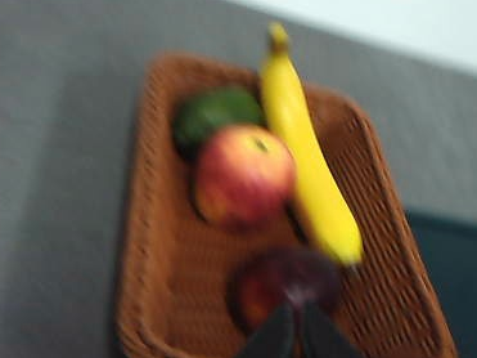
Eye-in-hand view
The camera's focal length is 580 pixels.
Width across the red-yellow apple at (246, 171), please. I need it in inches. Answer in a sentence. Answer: The true width of the red-yellow apple at (246, 171) is 2.6 in.
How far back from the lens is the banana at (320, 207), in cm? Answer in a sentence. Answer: The banana at (320, 207) has a depth from the camera of 42.1 cm.
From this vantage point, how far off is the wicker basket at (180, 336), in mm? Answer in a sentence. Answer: Measured from the camera, the wicker basket at (180, 336) is 344 mm away.
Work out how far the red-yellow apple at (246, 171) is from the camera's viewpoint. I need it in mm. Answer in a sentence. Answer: From where the picture was taken, the red-yellow apple at (246, 171) is about 379 mm away.
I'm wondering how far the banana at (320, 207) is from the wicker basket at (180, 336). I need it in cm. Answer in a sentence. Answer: The banana at (320, 207) lies at a distance from the wicker basket at (180, 336) of about 13.5 cm.
